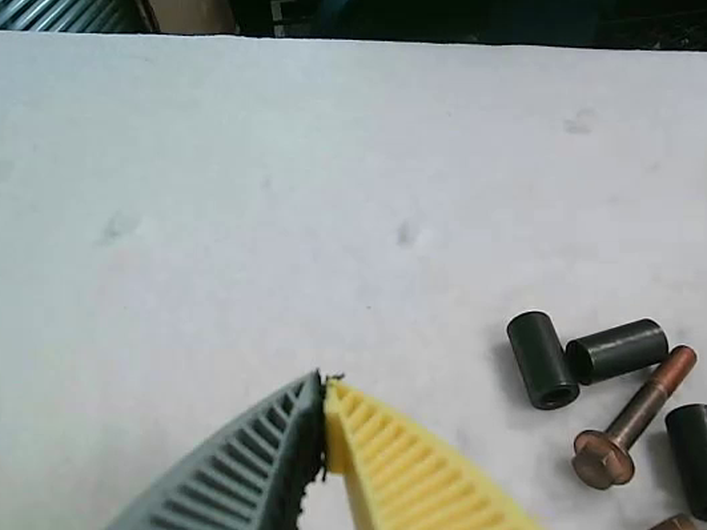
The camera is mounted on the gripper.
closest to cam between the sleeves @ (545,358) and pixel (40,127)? the sleeves @ (545,358)
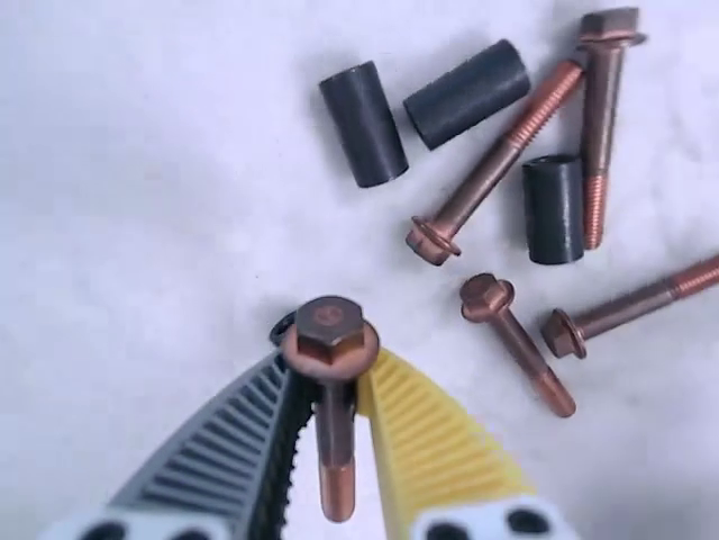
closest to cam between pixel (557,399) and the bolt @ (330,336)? the bolt @ (330,336)
